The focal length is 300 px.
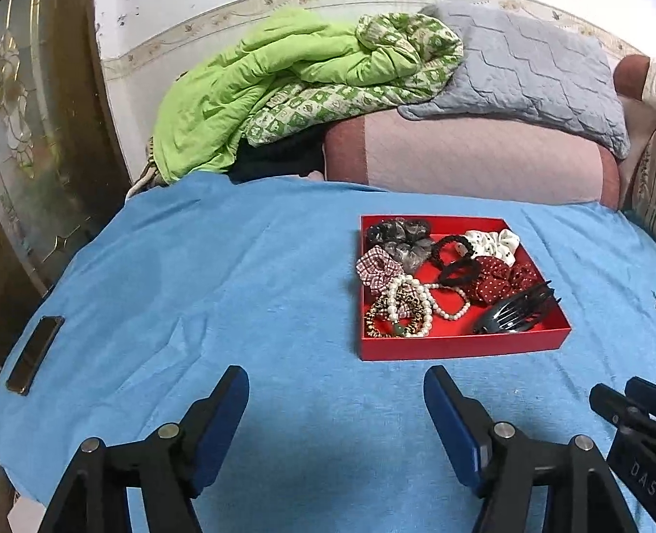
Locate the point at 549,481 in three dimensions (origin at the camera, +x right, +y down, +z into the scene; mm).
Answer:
(61, 58, 48)

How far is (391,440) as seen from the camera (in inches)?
8.24

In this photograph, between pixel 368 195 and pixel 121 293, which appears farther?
pixel 368 195

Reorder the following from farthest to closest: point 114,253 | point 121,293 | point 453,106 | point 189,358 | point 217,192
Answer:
point 217,192 → point 453,106 → point 114,253 → point 121,293 → point 189,358

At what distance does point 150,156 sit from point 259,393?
31.35 inches

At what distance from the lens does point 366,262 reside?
1.069 ft

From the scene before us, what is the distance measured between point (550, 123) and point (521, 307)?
0.57 meters

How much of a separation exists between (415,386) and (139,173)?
125.8cm

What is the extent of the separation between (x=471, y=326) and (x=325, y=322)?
0.540 ft

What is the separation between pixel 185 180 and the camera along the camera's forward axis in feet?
2.14

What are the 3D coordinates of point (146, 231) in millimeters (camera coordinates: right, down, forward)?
(-379, -81, 535)

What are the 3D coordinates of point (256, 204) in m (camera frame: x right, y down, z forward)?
(-0.145, -0.127, 0.583)

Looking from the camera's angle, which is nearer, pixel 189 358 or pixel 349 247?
pixel 189 358

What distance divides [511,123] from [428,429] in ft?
2.20

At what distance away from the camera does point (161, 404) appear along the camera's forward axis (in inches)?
9.51

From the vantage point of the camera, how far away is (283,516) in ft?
0.53

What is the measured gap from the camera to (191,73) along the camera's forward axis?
2.188 ft

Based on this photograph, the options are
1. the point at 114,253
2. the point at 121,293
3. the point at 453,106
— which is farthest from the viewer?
the point at 453,106

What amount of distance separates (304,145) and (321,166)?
70 millimetres

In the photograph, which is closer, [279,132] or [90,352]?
[90,352]

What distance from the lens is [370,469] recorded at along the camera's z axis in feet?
0.62

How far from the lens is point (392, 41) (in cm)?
49.7

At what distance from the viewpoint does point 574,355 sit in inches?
9.50
